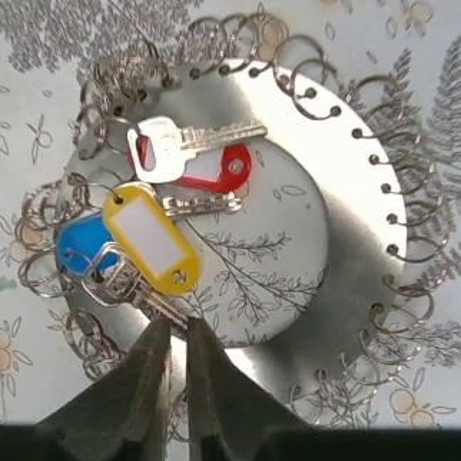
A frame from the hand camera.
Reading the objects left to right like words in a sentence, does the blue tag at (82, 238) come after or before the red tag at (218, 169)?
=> before
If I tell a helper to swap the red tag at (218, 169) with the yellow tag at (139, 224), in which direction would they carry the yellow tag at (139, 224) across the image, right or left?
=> right
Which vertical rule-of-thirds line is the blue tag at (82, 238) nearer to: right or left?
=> left
